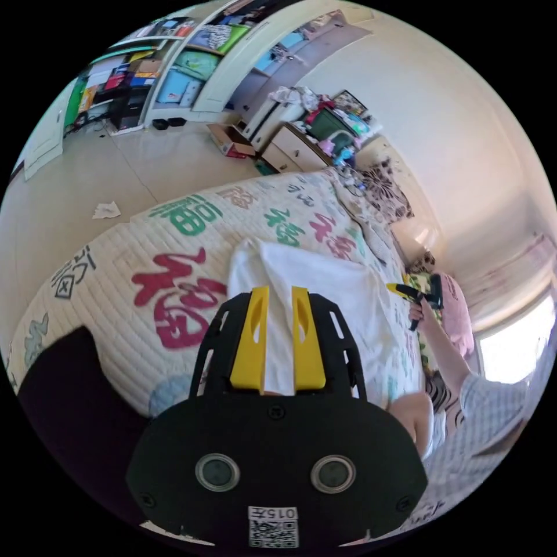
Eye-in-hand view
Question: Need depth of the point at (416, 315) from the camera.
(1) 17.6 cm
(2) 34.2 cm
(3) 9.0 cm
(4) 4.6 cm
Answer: 2

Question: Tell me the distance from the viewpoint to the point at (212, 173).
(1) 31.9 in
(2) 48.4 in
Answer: 1

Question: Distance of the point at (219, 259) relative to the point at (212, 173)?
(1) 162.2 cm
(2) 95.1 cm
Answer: 2

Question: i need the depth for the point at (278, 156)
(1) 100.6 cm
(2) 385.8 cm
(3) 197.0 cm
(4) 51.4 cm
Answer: 1

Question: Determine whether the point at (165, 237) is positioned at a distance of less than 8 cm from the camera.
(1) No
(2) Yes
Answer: 1

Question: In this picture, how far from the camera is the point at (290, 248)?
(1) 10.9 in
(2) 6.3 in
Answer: 1

